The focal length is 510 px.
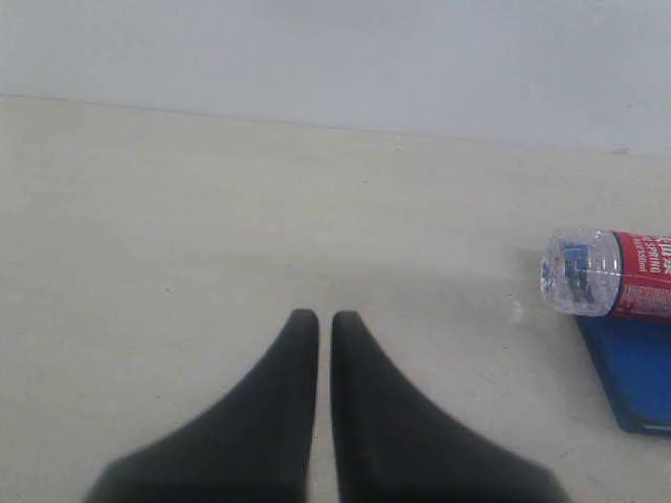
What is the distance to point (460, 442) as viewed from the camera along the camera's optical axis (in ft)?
0.21

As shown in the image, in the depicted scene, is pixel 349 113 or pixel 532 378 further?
pixel 349 113

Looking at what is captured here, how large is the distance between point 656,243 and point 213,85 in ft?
1.65

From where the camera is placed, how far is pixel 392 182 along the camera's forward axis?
56.7 cm

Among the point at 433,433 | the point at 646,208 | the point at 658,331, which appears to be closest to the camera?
the point at 433,433

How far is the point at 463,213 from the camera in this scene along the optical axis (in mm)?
525

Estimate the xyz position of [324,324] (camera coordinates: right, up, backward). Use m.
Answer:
(-0.002, -0.020, -0.108)

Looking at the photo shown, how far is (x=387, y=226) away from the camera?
49.2 cm

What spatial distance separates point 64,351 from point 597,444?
335 mm

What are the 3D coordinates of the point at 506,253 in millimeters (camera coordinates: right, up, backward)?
(158, -23, -473)

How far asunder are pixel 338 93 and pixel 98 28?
0.942 feet

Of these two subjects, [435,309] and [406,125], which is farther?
[406,125]

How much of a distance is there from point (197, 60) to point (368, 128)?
226 millimetres

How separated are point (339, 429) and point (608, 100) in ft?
2.22

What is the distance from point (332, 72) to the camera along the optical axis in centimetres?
62.7

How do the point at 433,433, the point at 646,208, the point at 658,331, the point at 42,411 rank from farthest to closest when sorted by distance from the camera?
the point at 646,208 → the point at 658,331 → the point at 42,411 → the point at 433,433

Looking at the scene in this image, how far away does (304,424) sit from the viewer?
0.237 feet

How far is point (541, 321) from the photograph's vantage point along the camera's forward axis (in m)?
0.40

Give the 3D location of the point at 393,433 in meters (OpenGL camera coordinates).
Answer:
(0.008, -0.026, -0.067)

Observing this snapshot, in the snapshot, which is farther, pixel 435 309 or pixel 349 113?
pixel 349 113

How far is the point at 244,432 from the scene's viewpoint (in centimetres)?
6.5

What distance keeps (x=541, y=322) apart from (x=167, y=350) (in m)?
0.28

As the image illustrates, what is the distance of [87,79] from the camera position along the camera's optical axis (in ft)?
2.10
